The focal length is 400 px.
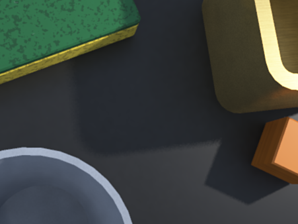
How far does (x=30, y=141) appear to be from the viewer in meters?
0.240

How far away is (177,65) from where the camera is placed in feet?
0.866

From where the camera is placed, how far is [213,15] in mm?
254

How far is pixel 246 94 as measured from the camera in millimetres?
228

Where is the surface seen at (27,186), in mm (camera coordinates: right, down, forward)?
(-68, 41, 226)

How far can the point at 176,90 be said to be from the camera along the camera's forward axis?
0.857 feet

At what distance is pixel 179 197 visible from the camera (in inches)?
9.86

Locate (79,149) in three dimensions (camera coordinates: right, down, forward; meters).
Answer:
(-0.042, 0.023, 0.244)

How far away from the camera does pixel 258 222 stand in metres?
0.257

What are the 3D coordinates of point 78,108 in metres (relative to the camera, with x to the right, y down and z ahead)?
(-0.043, -0.002, 0.248)

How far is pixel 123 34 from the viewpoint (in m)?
0.249

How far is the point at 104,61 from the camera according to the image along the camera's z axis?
0.255 m
